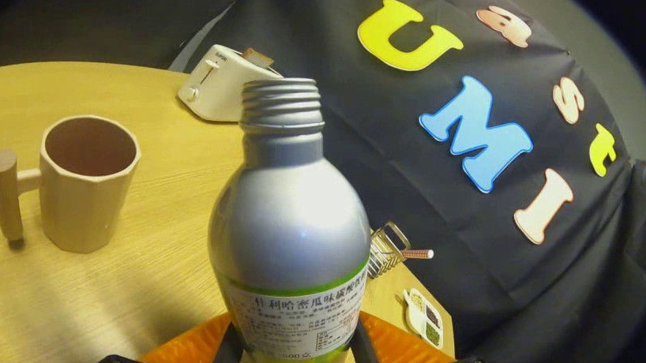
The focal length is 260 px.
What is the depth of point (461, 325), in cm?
68.6
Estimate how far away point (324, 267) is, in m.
0.08
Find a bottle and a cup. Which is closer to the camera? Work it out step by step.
Bottle: at (288, 219), depth ≈ 7.5 cm
Cup: at (84, 211), depth ≈ 14.0 cm
Compare the depths: 7.5 < 14.0
Answer: bottle
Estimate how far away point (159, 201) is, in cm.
27.9
